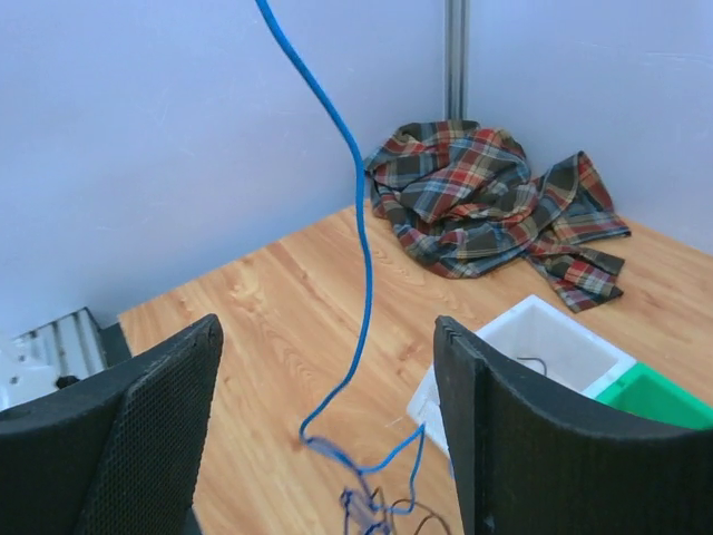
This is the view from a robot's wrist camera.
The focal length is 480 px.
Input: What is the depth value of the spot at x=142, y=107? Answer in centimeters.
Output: 62.1
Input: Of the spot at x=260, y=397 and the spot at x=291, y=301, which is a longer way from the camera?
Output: spot at x=291, y=301
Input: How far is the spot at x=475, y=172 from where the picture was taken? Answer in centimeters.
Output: 74.6
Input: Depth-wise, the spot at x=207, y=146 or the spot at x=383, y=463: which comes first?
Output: spot at x=383, y=463
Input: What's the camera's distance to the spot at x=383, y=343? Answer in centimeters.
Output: 59.7
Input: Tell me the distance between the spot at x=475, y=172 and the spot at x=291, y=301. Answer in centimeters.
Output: 34.6
